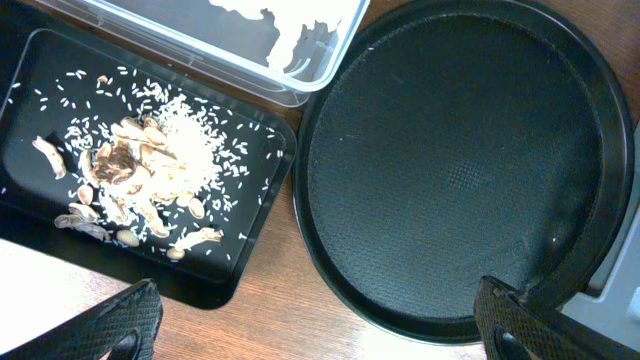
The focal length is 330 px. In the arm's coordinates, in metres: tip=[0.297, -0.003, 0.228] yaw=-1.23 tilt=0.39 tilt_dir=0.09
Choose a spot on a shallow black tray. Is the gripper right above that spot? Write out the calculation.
Shallow black tray: at (58, 49)
Spot straight below the gripper: (296, 196)
Gap right in the image ≈ -0.216 m
Gap up in the image ≈ 0.133 m
Image right, in the arm's axes = (cos(yaw), sin(yaw)) = (cos(-1.23), sin(-1.23)) = (0.334, -0.942)
Image up, in the arm's axes = (-sin(yaw), cos(yaw)) = (0.942, 0.334)
Move = gap right · image right + gap up · image up = -0.216 · (0.334, -0.942) + 0.133 · (0.942, 0.334) = (0.053, 0.248) m
Goal = tip + move = (0.297, -0.003) + (0.053, 0.248) = (0.350, 0.245) m
Length of the move = √(0.053² + 0.248²) = 0.254 m
Lined up (within 0.02 m)? 0.254 ≥ 0.02, so no
